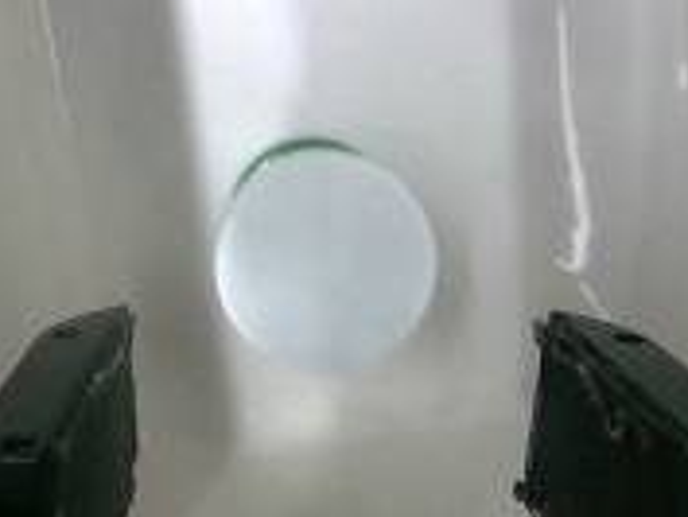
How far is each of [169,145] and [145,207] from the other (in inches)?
0.63

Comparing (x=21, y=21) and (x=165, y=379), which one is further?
(x=165, y=379)

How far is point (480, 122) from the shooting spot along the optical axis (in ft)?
0.68

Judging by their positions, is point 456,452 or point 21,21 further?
point 456,452

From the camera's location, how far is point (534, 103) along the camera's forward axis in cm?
20.7

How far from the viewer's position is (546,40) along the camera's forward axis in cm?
20.4

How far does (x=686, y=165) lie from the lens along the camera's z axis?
214mm

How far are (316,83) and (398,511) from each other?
0.11 meters

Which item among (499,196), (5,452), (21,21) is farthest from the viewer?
(499,196)

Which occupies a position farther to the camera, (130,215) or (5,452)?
(130,215)

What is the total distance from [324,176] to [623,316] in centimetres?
8.9

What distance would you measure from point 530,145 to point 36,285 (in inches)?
4.85

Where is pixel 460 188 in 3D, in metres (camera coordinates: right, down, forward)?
(0.027, -0.016, 0.209)

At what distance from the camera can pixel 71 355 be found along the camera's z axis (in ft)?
0.31

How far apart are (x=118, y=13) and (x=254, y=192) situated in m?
0.05

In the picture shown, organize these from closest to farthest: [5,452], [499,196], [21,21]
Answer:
[5,452] → [21,21] → [499,196]

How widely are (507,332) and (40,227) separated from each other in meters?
0.12

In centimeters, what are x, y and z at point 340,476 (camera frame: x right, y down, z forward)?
(-0.1, 5.8, 22.1)

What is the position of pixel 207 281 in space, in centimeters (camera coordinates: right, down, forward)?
(-3.4, 0.6, 20.8)

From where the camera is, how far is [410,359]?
21.7cm

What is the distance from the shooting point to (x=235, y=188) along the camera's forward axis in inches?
7.76

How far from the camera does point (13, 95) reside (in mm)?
191

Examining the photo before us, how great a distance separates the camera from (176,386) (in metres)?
0.21
